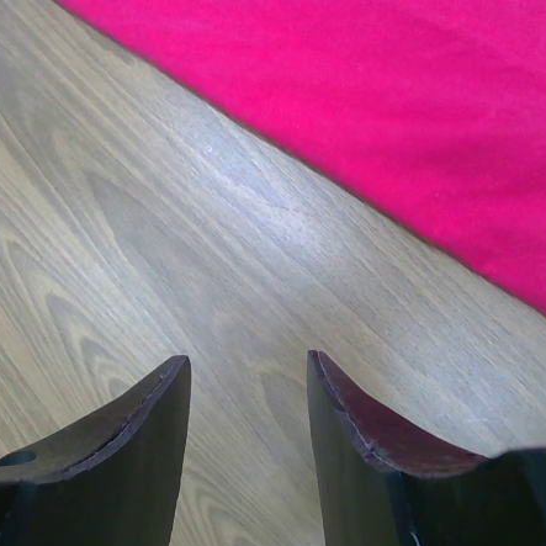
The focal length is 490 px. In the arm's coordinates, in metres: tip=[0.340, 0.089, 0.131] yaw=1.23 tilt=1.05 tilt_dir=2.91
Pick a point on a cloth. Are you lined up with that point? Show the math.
Cloth: pixel (492, 122)
Where the gripper would land, going straight down: (296, 369)
Gap right in the picture ≈ 0.101 m
Gap up in the picture ≈ 0.114 m
Picture right, in the arm's axes = (cos(yaw), sin(yaw)) = (cos(1.23), sin(1.23)) = (0.334, 0.942)
Picture up, in the arm's axes = (-sin(yaw), cos(yaw)) = (-0.942, 0.334)
Move = gap right × picture right + gap up × picture up = 0.101 × (0.334, 0.942) + 0.114 × (-0.942, 0.334) = (-0.074, 0.133) m
Target = tip + move = (0.340, 0.089) + (-0.074, 0.133) = (0.266, 0.222) m
Length of the move = √((-0.074)² + 0.133²) = 0.152 m
Lined up (within 0.02 m)? 0.152 ≥ 0.02, so no
